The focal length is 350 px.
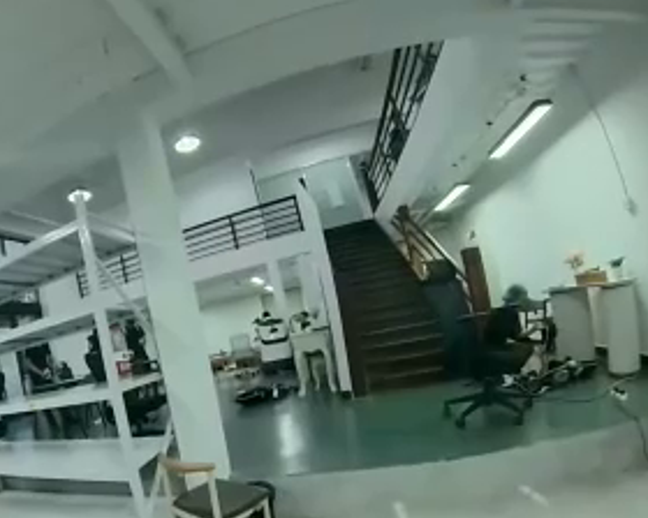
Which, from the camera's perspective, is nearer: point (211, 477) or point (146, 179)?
point (211, 477)

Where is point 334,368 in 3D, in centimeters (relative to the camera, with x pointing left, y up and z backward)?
(-15.5, -117.9, -380.3)

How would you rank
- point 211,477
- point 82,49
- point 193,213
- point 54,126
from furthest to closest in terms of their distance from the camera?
1. point 193,213
2. point 54,126
3. point 82,49
4. point 211,477

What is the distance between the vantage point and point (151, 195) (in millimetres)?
1862

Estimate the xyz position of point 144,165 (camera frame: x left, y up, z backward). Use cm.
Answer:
(99.6, 60.4, -188.7)

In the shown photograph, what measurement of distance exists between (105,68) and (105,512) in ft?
8.977

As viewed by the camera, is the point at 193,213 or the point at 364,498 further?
the point at 193,213

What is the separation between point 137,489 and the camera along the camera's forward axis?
115.7 centimetres

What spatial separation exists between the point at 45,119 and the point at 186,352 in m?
1.822

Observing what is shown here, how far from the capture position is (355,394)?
3.422 metres

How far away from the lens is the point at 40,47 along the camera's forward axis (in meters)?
1.344

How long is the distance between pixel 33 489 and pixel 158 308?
1964 mm

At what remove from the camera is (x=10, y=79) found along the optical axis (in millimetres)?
1378

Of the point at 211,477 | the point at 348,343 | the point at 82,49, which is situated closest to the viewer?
the point at 211,477

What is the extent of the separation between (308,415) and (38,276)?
247.4 centimetres

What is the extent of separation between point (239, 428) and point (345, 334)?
1.415 meters

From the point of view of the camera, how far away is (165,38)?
1.604 metres

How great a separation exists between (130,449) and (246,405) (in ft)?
8.220

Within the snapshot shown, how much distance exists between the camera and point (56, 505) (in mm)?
1419

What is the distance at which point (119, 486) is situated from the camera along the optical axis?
1.760 m

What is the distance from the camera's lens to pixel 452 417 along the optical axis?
7.931 ft

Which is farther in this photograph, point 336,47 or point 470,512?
point 336,47

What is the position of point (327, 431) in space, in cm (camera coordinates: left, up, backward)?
(-9.1, -125.1, -244.2)
